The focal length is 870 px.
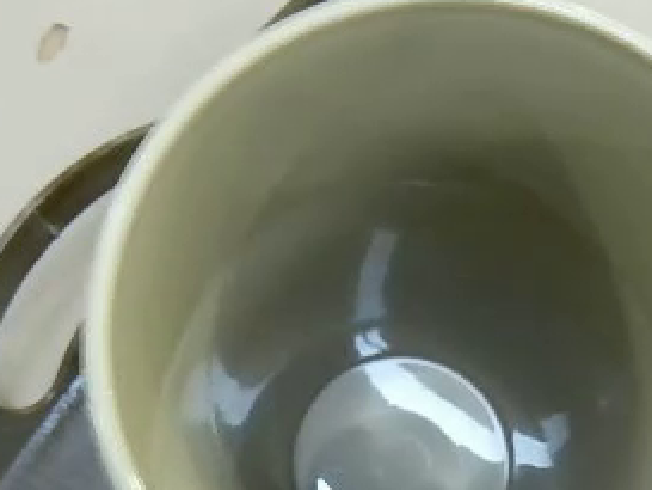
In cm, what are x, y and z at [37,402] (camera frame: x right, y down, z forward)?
(-9.0, 4.6, 25.5)

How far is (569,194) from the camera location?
13.2 cm

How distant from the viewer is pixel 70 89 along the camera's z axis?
292mm

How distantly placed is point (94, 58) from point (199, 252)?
0.657 ft

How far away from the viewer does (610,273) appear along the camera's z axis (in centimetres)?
13.7

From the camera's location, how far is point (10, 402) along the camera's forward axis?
10.07 inches

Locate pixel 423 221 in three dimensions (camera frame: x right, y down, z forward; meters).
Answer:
(0.017, -0.004, 0.150)

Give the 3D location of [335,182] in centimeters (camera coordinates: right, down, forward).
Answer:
(0.1, -1.0, 13.5)

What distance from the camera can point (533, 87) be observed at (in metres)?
0.117

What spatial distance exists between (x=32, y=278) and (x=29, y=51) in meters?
0.086

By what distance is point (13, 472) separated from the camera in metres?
0.247

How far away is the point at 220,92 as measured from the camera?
0.328 ft

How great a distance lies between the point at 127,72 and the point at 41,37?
0.039 metres

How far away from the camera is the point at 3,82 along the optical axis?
295 millimetres

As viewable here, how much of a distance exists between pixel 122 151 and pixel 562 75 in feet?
0.535

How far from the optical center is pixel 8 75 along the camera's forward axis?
0.969ft
